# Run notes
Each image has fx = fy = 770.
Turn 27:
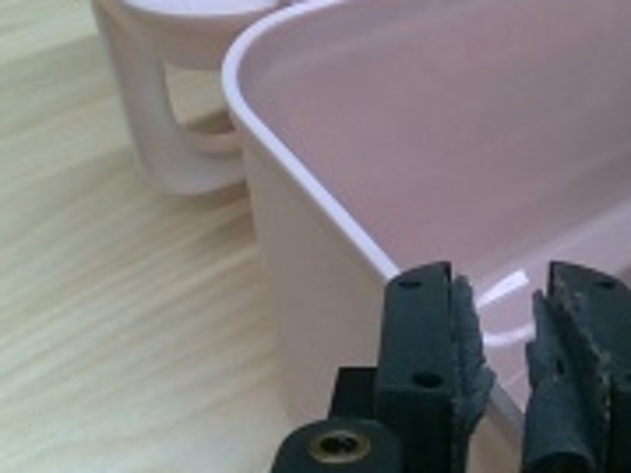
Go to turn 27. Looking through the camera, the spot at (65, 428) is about 0.248 m away.
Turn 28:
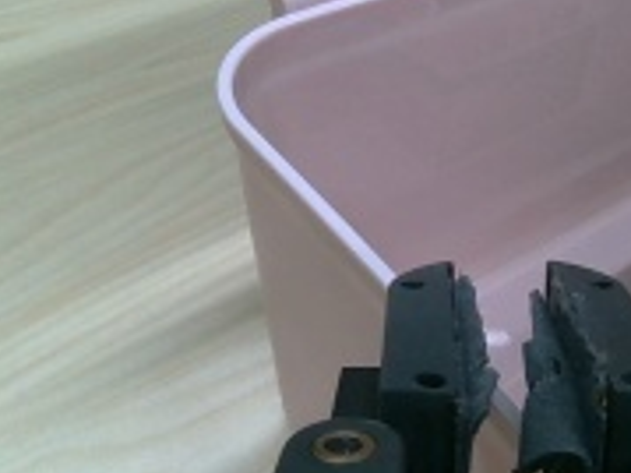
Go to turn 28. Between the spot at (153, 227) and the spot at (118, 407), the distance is 0.079 m.
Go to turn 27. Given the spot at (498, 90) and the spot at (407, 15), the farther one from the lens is the spot at (498, 90).
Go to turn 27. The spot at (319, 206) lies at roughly 0.115 m from the camera.
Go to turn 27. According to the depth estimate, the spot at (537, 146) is 0.236 m from the camera.
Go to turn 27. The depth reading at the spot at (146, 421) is 0.248 m.
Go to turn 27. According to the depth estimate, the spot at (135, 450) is 0.241 m from the camera.
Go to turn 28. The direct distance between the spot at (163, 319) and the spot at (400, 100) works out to 0.127 m.
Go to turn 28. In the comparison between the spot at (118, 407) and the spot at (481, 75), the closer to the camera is the spot at (481, 75).
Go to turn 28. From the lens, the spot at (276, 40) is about 0.165 m away.
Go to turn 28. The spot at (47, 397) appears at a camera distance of 0.258 m.
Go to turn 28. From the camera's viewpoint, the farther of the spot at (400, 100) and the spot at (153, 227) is the spot at (153, 227).
